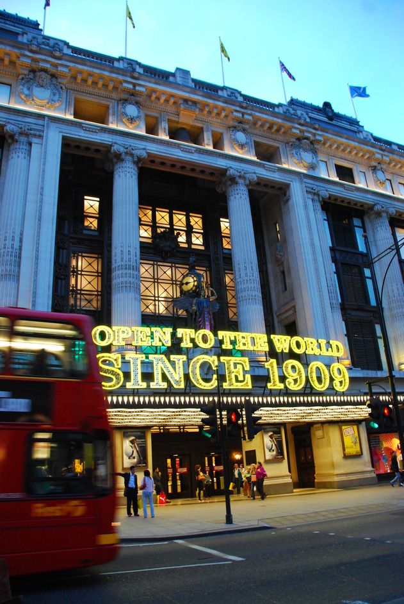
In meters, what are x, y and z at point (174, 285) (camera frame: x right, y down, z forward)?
(-2.16, -1.28, 35.72)

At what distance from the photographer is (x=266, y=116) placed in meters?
36.5

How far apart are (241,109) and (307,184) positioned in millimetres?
7924

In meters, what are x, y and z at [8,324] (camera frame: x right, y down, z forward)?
(-3.59, 0.41, 8.43)

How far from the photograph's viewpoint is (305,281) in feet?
109

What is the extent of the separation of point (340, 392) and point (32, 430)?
83.0 feet

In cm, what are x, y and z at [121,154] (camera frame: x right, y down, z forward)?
(-539, -985, 3033)

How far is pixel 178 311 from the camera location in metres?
34.6

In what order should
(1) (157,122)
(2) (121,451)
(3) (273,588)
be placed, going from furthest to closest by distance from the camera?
(1) (157,122), (2) (121,451), (3) (273,588)

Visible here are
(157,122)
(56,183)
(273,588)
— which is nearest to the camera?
(273,588)

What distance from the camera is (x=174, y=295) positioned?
35344 millimetres

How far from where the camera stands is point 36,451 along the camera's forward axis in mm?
7672

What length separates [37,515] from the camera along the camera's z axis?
7539 millimetres

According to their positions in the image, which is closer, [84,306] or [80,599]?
[80,599]

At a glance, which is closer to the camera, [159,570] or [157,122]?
[159,570]

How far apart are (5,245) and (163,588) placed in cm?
2217

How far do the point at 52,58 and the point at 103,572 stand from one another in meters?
30.9

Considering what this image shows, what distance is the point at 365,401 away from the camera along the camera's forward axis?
90.5 ft

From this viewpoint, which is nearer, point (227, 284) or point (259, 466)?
point (259, 466)

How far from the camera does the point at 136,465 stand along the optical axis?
23.2m

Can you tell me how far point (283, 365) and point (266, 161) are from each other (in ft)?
62.1

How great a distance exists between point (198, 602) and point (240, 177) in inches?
1220

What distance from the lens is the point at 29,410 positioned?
7828 mm
